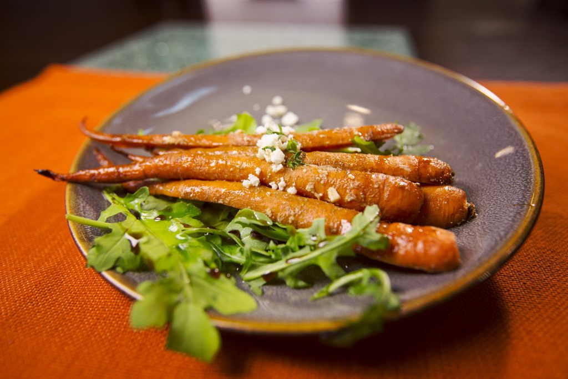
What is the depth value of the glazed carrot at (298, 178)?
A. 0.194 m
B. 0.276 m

A

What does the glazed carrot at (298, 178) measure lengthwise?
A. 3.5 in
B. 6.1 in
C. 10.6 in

B

